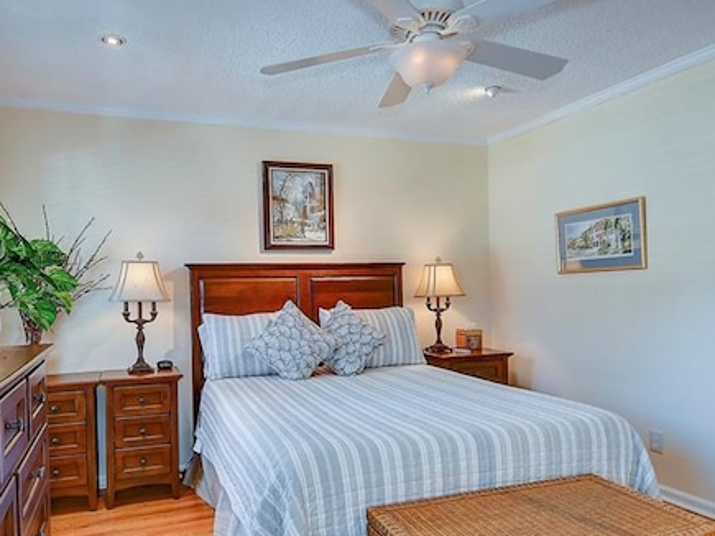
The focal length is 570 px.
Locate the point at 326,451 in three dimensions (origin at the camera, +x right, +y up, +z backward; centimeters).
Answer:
(-11, -63, -192)

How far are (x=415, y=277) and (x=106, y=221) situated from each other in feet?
7.68

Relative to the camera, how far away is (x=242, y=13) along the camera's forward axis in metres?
2.50

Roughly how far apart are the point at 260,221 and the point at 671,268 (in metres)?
2.65

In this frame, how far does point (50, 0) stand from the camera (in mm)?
2327

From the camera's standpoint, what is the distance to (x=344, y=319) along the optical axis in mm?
3639

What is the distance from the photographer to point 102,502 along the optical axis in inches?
131

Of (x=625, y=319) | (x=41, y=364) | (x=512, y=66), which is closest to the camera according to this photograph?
(x=41, y=364)

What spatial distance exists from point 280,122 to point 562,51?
196 centimetres

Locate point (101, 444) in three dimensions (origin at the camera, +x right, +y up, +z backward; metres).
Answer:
(-1.64, -1.13, -3.51)

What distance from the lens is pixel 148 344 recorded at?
376cm

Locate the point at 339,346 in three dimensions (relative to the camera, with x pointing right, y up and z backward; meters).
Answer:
(-0.12, -0.49, -3.49)

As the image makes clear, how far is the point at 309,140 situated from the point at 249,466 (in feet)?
8.99

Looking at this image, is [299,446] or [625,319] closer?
[299,446]

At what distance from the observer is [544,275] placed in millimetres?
4315

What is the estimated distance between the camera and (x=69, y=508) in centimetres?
326

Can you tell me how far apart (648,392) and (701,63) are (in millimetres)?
1886

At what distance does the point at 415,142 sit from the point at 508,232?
1.06m

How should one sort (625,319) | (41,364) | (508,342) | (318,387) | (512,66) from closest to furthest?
1. (41,364)
2. (512,66)
3. (318,387)
4. (625,319)
5. (508,342)

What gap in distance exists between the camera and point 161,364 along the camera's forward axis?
3595mm

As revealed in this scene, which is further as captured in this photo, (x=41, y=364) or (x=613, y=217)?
(x=613, y=217)

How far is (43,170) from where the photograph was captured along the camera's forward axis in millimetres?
3572

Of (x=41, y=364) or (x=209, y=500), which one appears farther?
(x=209, y=500)
